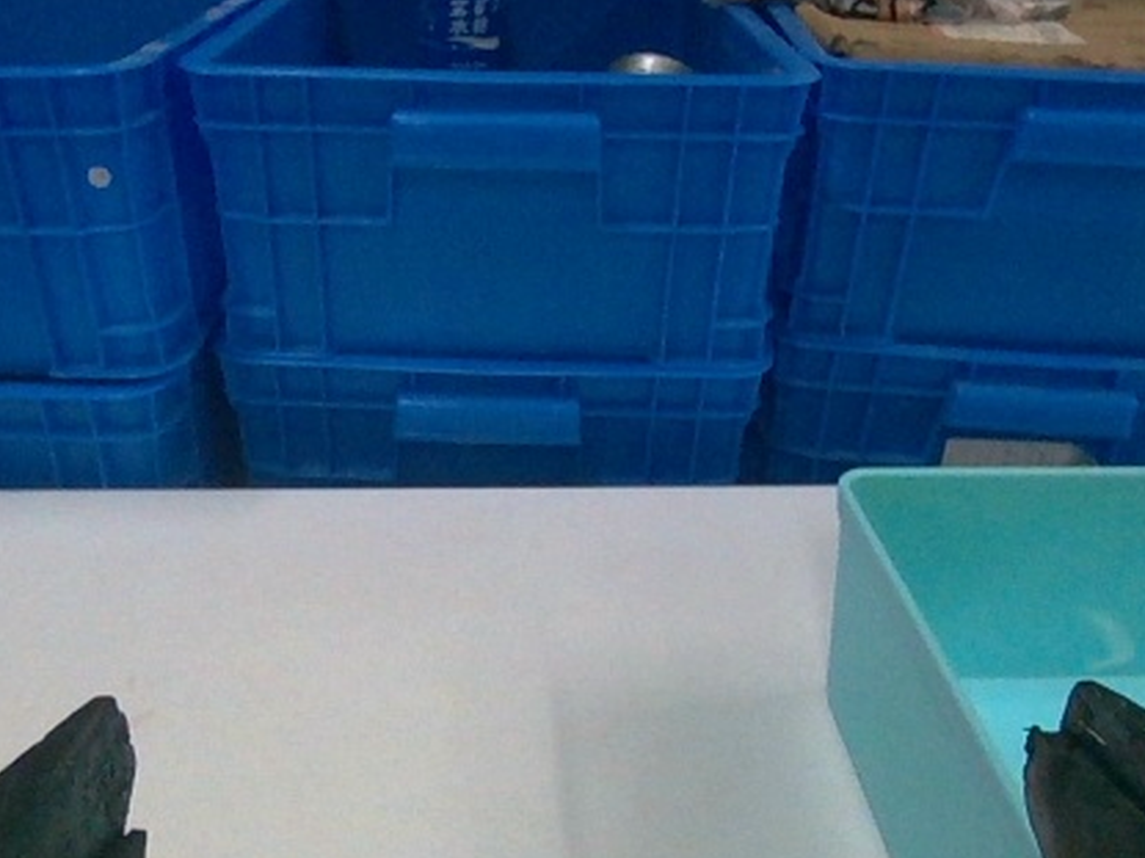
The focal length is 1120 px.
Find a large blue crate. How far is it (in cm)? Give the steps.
Position in the image: (550, 205)
Edge pixels: (212, 156), (783, 163)
Size in pixels = √((783 − 212)² + (163 − 156)²) = 571 px
Actual size ≈ 29.0 cm
Depth = focal length × actual size ÷ size in pixels = 1120 × 29.0 ÷ 571 = 56.9 cm
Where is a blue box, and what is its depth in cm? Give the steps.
Position in the image: (324, 420)
Edge pixels: (239, 417), (741, 431)
Size in pixels = √((741 − 239)² + (431 − 417)²) = 502 px
Actual size ≈ 28.9 cm
Depth = focal length × actual size ÷ size in pixels = 1120 × 28.9 ÷ 502 = 64.5 cm
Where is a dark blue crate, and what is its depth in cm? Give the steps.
Position in the image: (1000, 205)
Edge pixels: (1044, 350), (1068, 69)
Size in pixels = √((1068 − 1044)² + (350 − 69)²) = 282 px
Actual size ≈ 15.7 cm
Depth = focal length × actual size ÷ size in pixels = 1120 × 15.7 ÷ 282 = 62.4 cm
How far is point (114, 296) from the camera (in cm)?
56.6
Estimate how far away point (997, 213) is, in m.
0.605
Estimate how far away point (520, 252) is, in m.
0.588
